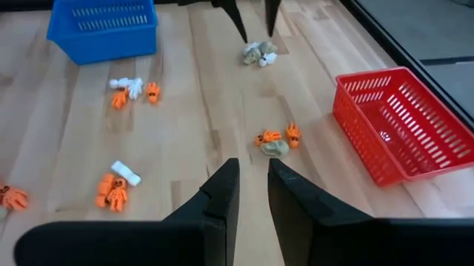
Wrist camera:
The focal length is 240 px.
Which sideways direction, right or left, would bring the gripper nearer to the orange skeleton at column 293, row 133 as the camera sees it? right
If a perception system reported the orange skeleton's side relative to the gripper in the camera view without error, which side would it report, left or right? right
